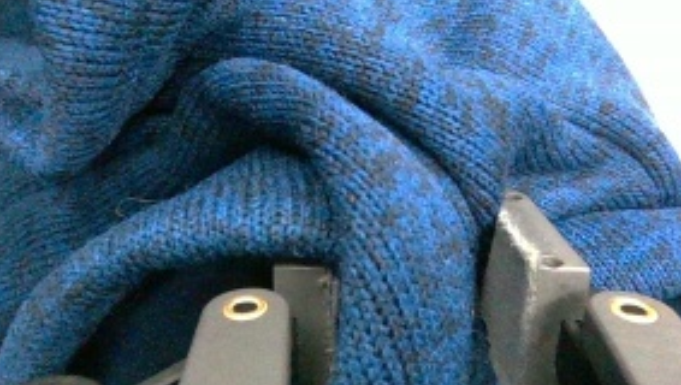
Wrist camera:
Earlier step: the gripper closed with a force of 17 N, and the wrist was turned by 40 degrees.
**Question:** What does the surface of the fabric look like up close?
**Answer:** It has rows of small knit stitches with a mottled mix of blue and darker flecks.

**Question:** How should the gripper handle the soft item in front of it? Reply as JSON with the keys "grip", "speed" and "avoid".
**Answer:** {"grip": "pinch a thick fold gently but firmly", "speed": "slow and steady", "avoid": "snagging or stretching the fabric"}

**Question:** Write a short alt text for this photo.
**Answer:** Close-up of gripper fingers on either side of a fold in a heap of soft fabric.

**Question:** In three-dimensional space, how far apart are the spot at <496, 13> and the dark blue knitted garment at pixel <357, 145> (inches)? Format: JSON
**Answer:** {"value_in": 2.7}

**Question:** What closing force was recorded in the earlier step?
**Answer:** The recorded closing force was 17 N.

